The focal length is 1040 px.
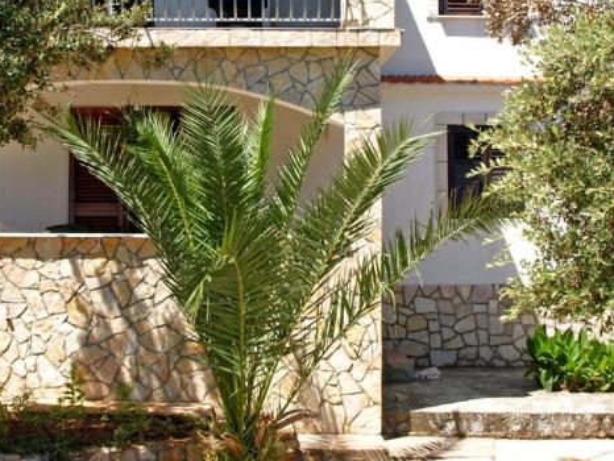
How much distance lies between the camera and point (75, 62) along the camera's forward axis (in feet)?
27.3

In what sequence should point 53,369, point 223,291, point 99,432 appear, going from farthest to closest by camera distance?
point 53,369 > point 99,432 > point 223,291

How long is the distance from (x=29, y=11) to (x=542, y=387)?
770cm

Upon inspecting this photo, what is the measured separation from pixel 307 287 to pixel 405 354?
19.2 feet

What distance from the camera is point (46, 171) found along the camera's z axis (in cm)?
1405

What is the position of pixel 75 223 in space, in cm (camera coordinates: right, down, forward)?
(-309, -11, 1401)

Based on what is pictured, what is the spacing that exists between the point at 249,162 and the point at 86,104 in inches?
201

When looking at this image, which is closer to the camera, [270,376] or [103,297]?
[270,376]

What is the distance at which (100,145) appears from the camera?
8820 mm

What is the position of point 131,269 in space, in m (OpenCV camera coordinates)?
(-1.91, 0.41, 11.42)

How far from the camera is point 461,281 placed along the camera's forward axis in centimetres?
1428

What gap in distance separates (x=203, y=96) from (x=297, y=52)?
2.83 meters

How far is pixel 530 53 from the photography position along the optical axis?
6.83m

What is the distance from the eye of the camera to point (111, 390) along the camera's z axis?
449 inches

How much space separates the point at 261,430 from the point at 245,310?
4.19 ft

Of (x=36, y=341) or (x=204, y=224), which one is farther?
(x=36, y=341)

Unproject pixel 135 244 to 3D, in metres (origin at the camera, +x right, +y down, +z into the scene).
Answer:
(-1.85, 0.14, 11.32)

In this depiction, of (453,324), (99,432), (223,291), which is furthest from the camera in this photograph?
(453,324)

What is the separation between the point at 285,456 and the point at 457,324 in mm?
5676

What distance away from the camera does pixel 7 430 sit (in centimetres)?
928

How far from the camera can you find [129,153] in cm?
879

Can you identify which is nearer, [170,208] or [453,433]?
[170,208]

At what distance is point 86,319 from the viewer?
11.4 meters
